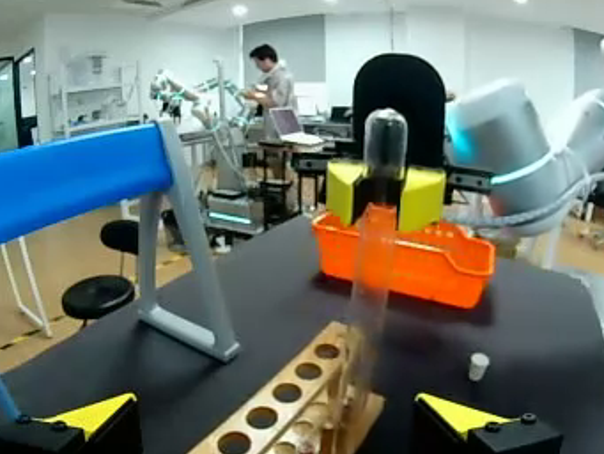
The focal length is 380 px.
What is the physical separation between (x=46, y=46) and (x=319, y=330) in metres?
4.851

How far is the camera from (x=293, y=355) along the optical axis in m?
0.430

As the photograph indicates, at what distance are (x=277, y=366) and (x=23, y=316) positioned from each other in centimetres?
213.3

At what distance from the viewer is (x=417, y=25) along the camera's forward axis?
4556mm

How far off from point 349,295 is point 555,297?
1.269 ft

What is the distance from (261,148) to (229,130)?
538 mm

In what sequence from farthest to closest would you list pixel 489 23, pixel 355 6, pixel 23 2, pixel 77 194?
pixel 355 6, pixel 489 23, pixel 23 2, pixel 77 194

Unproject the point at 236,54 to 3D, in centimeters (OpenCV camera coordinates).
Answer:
(-111.3, -312.4, 618.7)

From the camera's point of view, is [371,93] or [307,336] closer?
[371,93]

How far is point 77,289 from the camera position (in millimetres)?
1333

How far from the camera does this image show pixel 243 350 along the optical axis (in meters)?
0.435

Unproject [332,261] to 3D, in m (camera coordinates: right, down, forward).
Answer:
(0.050, 0.056, 0.615)

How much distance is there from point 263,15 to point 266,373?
19.767ft

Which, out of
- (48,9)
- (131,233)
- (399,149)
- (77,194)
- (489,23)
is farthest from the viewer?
(489,23)

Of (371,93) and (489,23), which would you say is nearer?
(371,93)

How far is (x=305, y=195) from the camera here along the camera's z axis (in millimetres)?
3952

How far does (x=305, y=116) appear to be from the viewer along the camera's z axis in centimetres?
573.3

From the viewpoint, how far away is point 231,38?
6.008 m

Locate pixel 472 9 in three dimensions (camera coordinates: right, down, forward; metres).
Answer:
(2.313, -2.958, 4.086)

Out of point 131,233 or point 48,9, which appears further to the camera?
point 48,9

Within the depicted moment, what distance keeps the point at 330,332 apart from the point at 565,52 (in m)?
5.518

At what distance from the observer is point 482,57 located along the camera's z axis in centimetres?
435.1

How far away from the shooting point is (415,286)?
558 mm
